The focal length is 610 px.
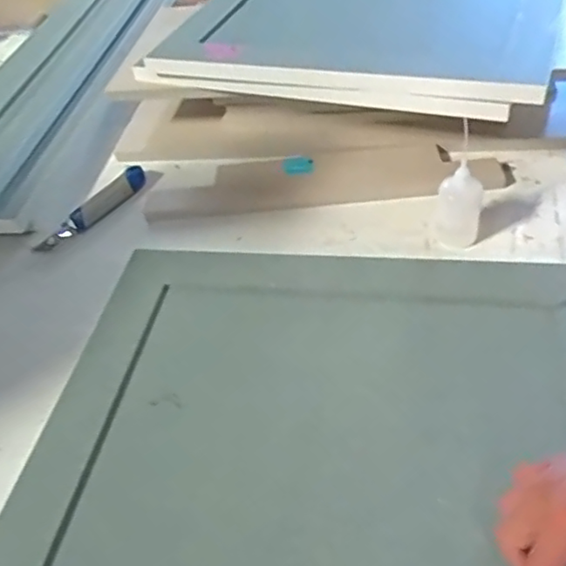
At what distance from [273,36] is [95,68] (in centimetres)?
35.9

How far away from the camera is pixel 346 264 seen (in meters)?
0.738

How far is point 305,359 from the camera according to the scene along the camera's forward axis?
618 mm

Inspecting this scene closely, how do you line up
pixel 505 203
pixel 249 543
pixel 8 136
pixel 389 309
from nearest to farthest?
pixel 249 543, pixel 389 309, pixel 505 203, pixel 8 136

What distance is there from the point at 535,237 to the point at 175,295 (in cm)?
44.3

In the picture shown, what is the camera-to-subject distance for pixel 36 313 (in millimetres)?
769

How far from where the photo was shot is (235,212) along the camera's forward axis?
842mm

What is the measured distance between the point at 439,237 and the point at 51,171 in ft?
1.892

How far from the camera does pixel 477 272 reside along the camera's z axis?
2.282 feet

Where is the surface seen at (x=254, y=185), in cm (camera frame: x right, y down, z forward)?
(-4.1, -13.8, 86.9)

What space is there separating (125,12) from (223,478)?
1.154 metres

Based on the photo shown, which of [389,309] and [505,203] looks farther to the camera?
[505,203]

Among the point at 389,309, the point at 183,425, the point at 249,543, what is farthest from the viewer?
the point at 389,309

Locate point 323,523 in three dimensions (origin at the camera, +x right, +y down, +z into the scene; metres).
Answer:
(0.034, 0.203, 0.519)

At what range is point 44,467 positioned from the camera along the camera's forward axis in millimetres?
567

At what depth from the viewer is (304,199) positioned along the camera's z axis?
0.853 m

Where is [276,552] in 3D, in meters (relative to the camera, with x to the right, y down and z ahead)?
(-0.006, 0.221, 0.502)

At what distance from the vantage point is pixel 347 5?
1.112 metres

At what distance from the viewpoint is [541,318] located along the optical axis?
2.069 feet

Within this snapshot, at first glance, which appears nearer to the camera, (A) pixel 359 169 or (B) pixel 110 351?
(B) pixel 110 351

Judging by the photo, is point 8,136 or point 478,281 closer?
point 478,281

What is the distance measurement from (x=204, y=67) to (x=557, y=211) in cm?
52.0
